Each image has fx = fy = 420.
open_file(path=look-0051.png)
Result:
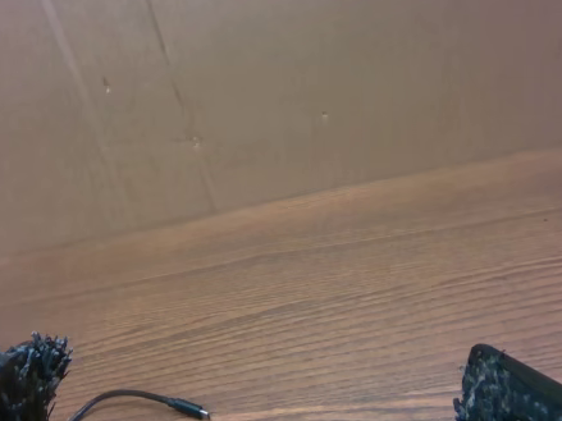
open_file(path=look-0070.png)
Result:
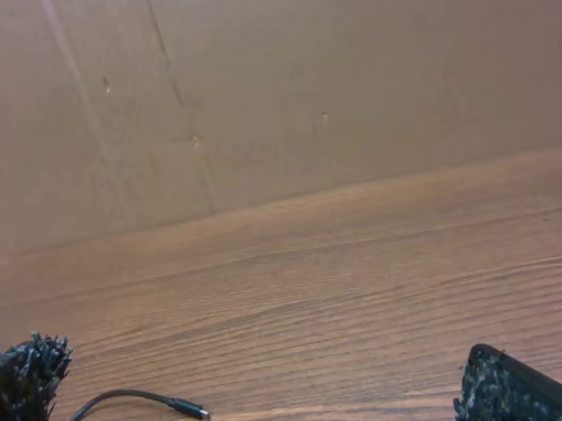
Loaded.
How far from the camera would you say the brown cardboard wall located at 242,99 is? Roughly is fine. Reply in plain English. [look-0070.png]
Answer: Approximately 583 millimeters.
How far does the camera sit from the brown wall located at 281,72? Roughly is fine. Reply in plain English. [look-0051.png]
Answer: It's about 566 millimeters away.
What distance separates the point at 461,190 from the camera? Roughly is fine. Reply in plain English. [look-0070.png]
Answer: Roughly 531 millimeters from the viewpoint.
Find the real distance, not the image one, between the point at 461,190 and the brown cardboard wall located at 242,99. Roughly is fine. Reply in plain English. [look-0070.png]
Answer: I'd say 314 millimeters.
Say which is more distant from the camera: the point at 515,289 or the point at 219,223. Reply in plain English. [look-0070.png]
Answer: The point at 219,223, I'd say.
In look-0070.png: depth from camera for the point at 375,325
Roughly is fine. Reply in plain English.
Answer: Depth: 357 millimeters.
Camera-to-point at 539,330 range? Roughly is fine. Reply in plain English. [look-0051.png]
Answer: Roughly 313 millimeters from the viewpoint.
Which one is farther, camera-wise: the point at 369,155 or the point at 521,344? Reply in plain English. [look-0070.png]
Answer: That would be the point at 369,155.
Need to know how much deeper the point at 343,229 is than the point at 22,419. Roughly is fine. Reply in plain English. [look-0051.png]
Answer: Just about 433 millimeters.
